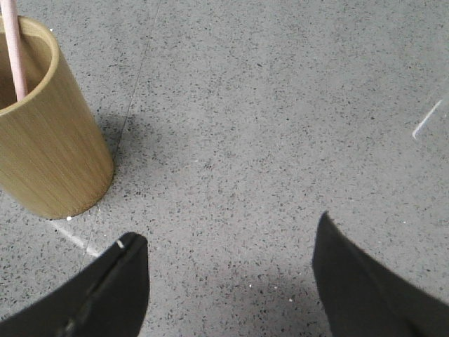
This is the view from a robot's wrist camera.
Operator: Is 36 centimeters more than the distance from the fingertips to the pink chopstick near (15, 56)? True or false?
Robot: True.
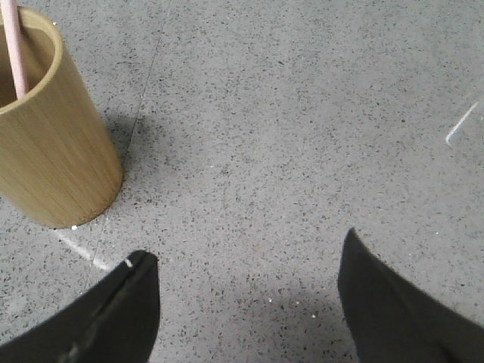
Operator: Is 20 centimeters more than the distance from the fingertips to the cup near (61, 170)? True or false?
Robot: True.
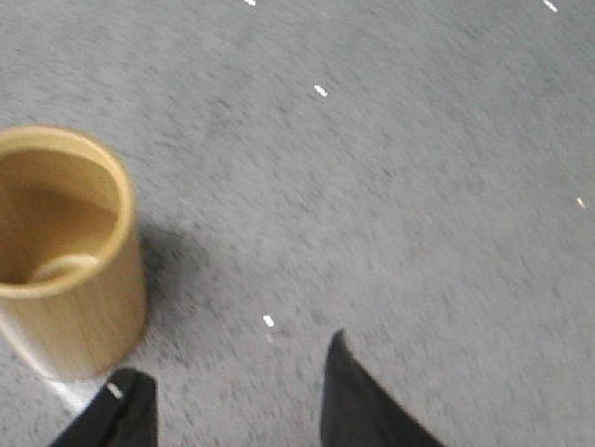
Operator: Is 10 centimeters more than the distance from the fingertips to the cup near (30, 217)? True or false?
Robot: False.
